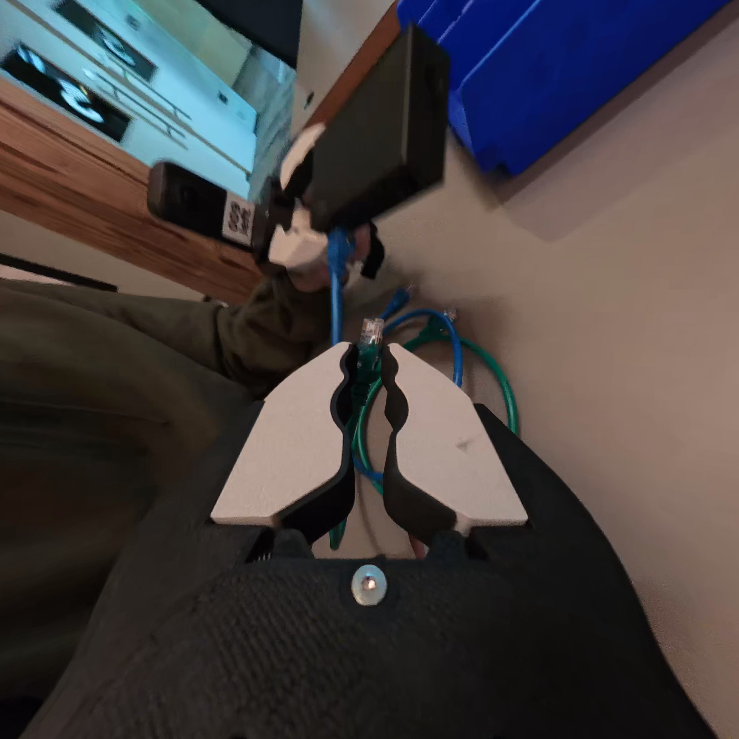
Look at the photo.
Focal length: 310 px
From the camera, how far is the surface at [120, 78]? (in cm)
around 305.2 cm
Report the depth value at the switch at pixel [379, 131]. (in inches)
around 5.2 in
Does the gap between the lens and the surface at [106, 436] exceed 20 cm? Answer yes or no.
yes
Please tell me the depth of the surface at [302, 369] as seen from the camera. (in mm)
around 110 mm
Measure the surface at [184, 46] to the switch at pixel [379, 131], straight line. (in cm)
around 587.4 cm
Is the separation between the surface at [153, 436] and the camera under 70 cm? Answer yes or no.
yes
